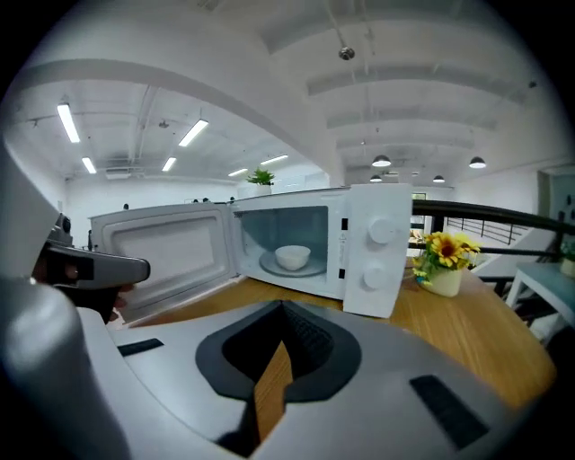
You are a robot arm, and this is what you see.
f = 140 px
How far away does pixel <391, 144> sit from the point where this was shot?
Answer:
311.9 cm.
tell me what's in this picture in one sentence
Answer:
a gripper faces an open white microwave with a white bowl inside, on a wooden table with a pot of yellow flowers beside it.
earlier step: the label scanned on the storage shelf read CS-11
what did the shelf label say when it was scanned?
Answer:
the shelf label read CS-11.
Estimate how far from the lens pixel <358, 205> is.
Answer:
20.1 cm.
Depth estimate for pixel <387, 287>, please.
Answer:
19.0 cm.
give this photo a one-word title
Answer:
microwave
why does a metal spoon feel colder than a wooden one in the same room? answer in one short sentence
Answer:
metal conducts heat away from your hand faster than wood does.
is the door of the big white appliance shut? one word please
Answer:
no
What's the depth of the bowl @ <292, 256> in this frame?
Answer:
35.5 cm.
